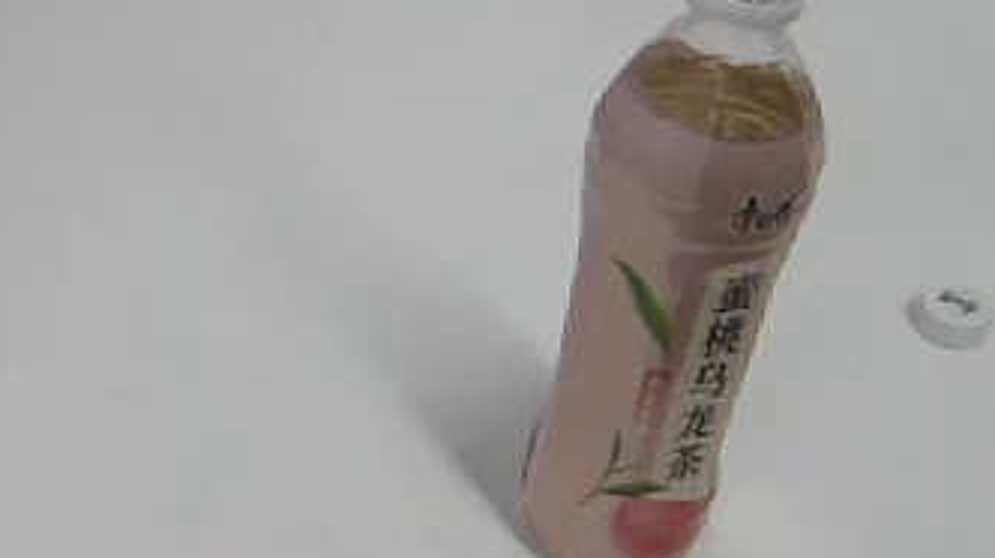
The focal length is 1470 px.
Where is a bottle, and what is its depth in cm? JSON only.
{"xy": [708, 142], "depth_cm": 31.3}
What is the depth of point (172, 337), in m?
0.465
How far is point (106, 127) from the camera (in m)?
0.540
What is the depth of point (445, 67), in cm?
58.7
